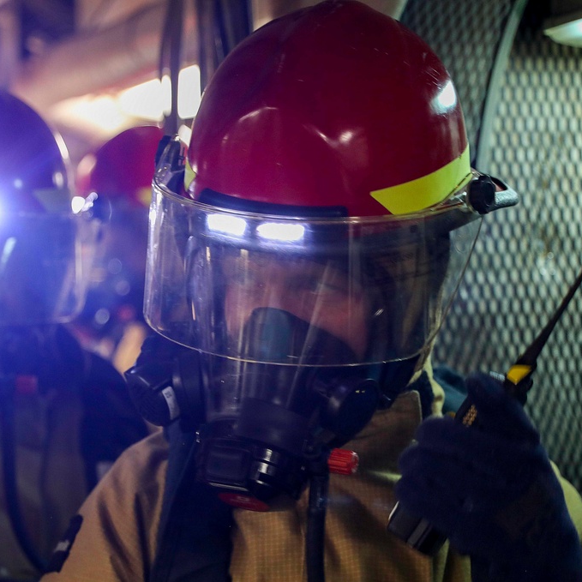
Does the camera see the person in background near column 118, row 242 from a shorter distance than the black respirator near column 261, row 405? No.
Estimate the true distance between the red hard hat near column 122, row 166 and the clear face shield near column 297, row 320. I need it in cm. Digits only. 77.9
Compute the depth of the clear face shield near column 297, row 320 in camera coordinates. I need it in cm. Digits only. 105.3
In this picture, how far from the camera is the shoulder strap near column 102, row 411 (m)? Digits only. 1.558
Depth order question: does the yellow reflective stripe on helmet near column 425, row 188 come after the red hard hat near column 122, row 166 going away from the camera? No.
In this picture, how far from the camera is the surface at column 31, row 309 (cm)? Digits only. 156.9
